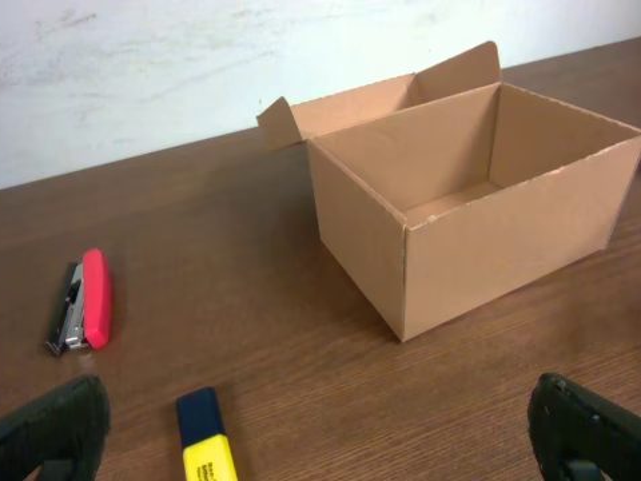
Give the depth of pixel x=349, y=299 relative to the camera. Measure in centimeters. A rough figure will do.
=> Roughly 34 centimeters from the viewpoint.
Is pixel x=624, y=324 farther from the camera than pixel x=436, y=165, or is it the other way around?
=> That would be pixel x=436, y=165.
does pixel x=572, y=450 exceed 20 centimeters in distance from the camera
Reply YES or NO.
=> NO
Distance from camera: which is greater, pixel x=456, y=373 or pixel x=266, y=321?
=> Pixel x=266, y=321, I'd say.
How far from the camera would you say pixel x=537, y=211 is (centimeters)? A rough figure will do.
=> Somewhere near 27 centimeters.
how far is it pixel x=456, y=373 to pixel x=624, y=324
Measure in centimeters. A rough figure will do.
=> 12 centimeters
